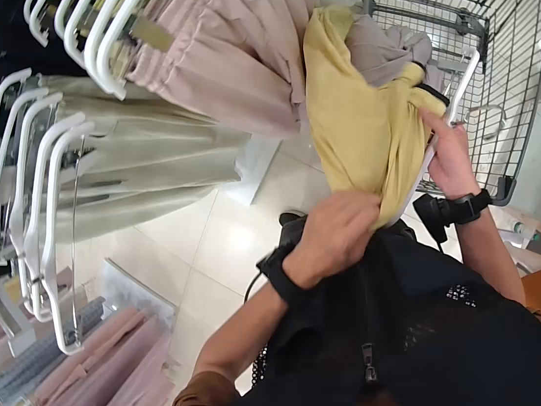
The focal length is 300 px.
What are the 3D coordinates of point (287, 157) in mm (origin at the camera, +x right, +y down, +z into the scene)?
(77, -206, 1361)

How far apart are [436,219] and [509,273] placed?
13.2 cm

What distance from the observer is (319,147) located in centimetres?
42.2

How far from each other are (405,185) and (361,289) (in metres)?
0.138

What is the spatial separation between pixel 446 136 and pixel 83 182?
652 millimetres

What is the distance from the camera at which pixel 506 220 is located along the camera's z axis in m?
1.157

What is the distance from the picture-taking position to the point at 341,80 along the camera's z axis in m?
0.354

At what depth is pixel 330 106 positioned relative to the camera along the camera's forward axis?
37.9 centimetres

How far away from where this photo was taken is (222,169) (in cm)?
126.4

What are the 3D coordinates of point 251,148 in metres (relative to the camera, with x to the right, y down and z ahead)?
(-0.089, -0.246, 1.372)

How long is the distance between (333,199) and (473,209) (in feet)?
0.600

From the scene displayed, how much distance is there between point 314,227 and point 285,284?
3.75 inches

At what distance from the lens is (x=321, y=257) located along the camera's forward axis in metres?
0.345

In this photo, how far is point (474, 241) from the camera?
1.062 ft

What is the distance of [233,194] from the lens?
57.45 inches

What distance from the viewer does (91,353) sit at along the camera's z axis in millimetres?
1218

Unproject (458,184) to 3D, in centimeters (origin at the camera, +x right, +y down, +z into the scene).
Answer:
(23.6, -2.1, 32.8)

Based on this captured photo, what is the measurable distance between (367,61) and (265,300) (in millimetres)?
424
